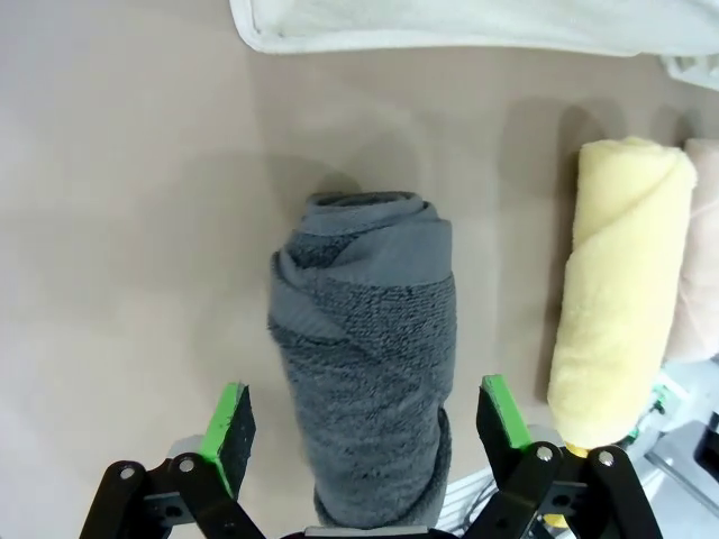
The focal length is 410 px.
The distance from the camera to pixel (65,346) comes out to 170 mm.
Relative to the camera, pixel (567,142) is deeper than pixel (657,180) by 46 mm.
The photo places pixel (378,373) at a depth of 148 mm.
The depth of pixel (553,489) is 86 mm.
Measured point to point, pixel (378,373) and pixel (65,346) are 159 mm apart.
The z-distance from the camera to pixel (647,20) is 104 mm.
